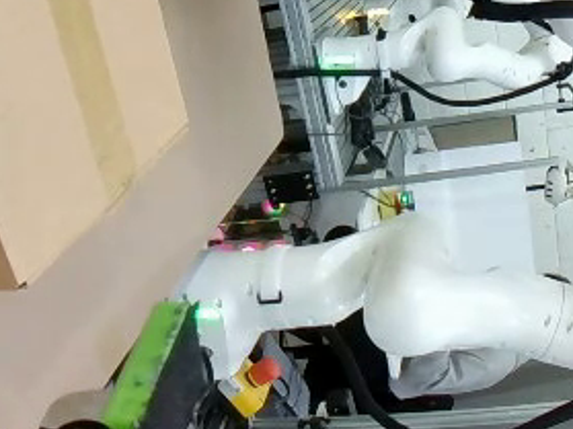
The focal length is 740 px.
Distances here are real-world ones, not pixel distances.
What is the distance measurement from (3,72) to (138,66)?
0.153 metres

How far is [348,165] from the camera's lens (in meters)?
2.115

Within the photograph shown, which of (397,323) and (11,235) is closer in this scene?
(11,235)

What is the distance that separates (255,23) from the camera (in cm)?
105.0

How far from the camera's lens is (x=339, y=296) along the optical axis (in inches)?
36.81

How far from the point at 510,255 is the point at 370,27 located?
82.2 cm

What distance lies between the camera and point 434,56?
193.1 centimetres

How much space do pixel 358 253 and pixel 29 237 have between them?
0.604 meters

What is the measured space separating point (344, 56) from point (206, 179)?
1190mm

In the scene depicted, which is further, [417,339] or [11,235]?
[417,339]

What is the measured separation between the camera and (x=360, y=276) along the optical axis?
94.0cm

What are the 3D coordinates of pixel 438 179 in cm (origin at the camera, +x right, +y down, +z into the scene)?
(42.7, -9.6, 207.1)

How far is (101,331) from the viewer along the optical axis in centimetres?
62.8

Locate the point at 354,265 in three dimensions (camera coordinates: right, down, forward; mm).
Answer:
(85, 65, 939)

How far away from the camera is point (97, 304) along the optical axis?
0.627 meters

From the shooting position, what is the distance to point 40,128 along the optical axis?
406 mm

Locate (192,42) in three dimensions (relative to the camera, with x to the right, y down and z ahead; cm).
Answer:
(-11.2, -19.9, 85.0)

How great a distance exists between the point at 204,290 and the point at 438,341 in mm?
315

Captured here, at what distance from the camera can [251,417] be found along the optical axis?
121.5 cm

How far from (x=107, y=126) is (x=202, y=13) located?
45.1 cm
